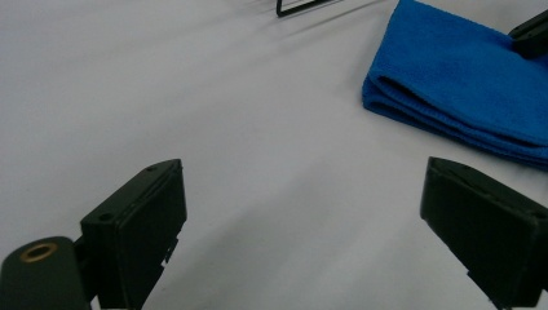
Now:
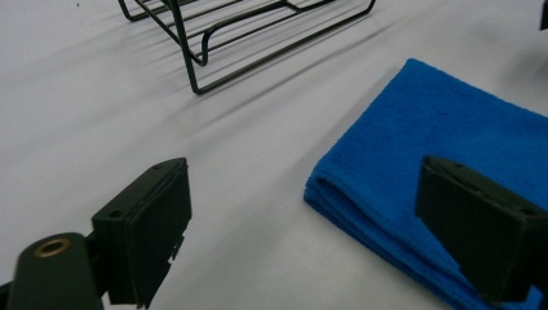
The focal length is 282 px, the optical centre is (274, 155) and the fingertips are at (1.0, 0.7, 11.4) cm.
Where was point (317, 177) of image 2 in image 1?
[377, 77]
